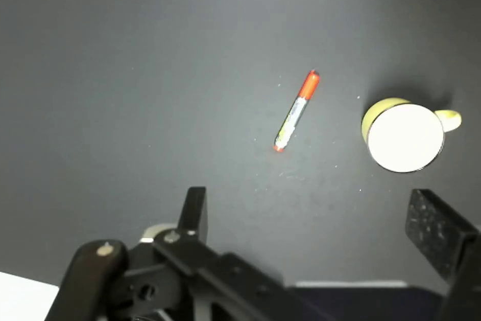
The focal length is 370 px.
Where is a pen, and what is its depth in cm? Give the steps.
Position in the image: (297, 111)
Endpoints: (276, 150), (316, 72)
Size in the image = sqrt((316 - 276)^2 + (150 - 72)^2) = 88 px
True size ≈ 13.6 cm
Depth = focal length * true size / size in the image = 370 * 13.6 / 88 = 57.2 cm
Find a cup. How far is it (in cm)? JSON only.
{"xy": [405, 138], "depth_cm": 48.9}
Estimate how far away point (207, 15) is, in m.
0.57
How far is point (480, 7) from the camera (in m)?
0.52
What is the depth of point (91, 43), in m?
0.61
